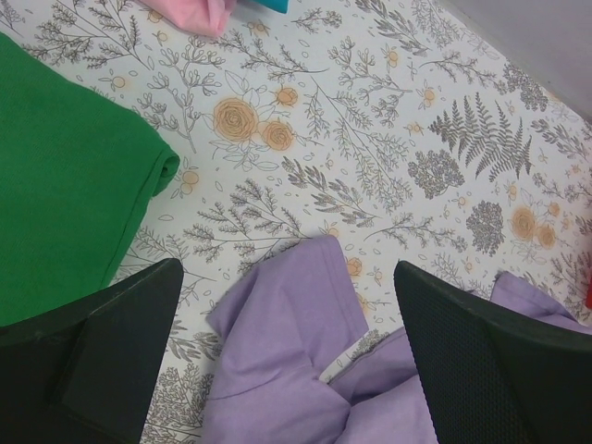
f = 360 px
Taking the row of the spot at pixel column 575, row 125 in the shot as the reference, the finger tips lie below it.
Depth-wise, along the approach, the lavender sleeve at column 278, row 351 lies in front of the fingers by 3 centimeters.
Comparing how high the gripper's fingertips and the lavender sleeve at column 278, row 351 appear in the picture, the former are higher.
